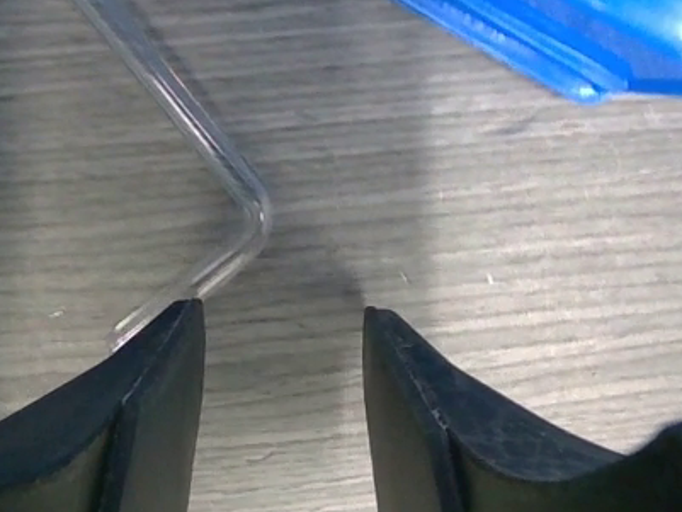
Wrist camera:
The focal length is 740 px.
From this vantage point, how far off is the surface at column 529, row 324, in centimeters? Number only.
16.4

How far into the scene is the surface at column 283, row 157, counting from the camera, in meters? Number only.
0.150

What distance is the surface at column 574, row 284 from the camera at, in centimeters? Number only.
16.3

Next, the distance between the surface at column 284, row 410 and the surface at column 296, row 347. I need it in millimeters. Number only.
15

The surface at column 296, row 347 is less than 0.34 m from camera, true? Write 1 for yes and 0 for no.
1

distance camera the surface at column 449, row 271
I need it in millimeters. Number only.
159

